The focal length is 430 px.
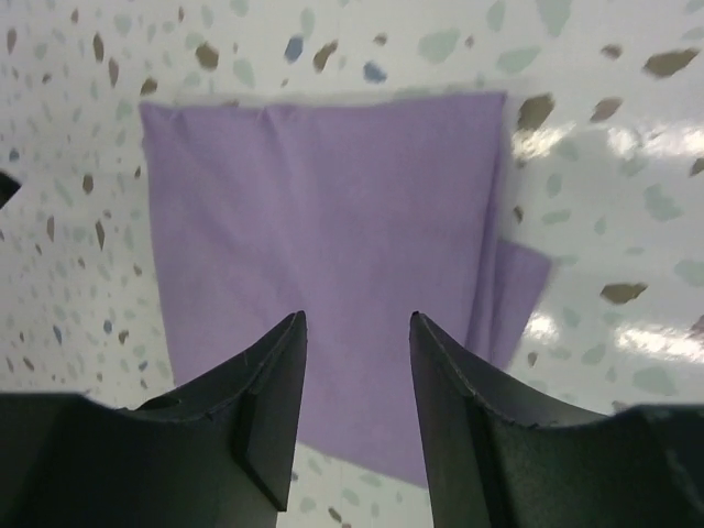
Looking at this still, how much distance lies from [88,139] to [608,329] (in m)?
0.41

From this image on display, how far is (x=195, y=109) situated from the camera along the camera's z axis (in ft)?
0.99

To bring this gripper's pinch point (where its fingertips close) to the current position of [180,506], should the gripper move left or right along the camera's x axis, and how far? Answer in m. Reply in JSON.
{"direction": "left", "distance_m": 0.021}

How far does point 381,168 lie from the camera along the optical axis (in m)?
0.24

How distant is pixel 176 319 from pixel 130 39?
8.65 inches

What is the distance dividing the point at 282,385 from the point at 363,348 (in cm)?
19.0

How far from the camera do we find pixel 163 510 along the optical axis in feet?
0.16

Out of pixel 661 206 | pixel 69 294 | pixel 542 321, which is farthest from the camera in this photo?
pixel 69 294

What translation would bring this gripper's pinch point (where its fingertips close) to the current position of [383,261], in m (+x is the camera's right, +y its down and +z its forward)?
(0.015, -0.024, 0.107)

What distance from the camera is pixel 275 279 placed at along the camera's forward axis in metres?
0.31

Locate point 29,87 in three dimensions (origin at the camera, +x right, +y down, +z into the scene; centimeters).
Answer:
(-29.6, -16.3, 38.1)

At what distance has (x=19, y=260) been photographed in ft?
1.48

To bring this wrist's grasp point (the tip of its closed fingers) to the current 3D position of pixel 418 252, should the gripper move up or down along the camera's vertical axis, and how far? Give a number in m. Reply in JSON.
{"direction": "up", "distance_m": 0.028}

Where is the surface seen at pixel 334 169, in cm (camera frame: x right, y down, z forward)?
(-1.5, -5.9, 25.5)

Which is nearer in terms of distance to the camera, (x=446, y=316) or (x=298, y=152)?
(x=446, y=316)

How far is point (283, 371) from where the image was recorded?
0.338 feet

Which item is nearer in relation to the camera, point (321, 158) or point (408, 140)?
point (408, 140)

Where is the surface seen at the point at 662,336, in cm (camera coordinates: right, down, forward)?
(15.1, 3.3, 21.4)

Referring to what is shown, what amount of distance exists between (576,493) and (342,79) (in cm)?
25.5

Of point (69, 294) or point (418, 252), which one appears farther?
point (69, 294)

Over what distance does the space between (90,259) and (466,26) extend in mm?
372

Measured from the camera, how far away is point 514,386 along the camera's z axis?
0.08 m

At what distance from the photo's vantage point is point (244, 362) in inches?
3.85

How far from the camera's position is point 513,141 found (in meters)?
0.22

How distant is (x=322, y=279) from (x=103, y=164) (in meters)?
0.23

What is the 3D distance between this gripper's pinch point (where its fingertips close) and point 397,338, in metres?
0.13

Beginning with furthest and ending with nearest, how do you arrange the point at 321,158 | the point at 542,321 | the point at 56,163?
the point at 56,163
the point at 321,158
the point at 542,321
